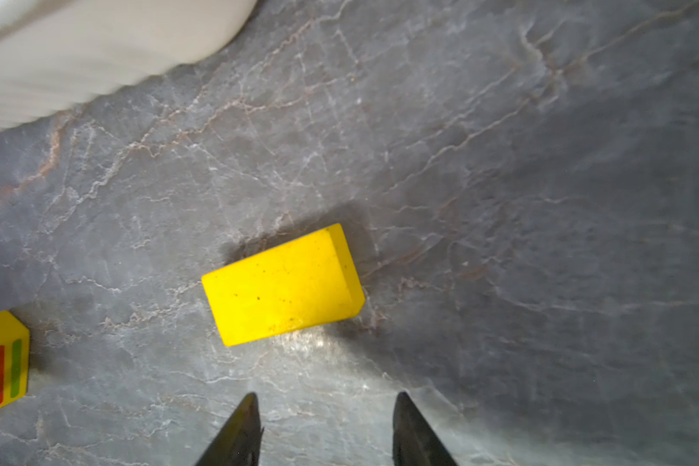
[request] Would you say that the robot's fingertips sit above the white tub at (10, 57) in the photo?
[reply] no
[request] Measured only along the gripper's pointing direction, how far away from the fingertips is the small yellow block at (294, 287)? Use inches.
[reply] 1 in
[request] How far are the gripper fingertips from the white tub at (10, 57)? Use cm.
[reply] 14 cm
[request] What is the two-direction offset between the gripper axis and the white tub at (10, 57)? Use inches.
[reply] left 4 in / up 4 in
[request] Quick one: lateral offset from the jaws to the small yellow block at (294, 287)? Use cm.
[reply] left 1 cm
